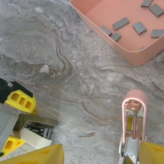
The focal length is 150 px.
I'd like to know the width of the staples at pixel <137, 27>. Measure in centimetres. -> Around 1.5 cm
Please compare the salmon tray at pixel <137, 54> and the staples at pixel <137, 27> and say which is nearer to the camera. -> The salmon tray
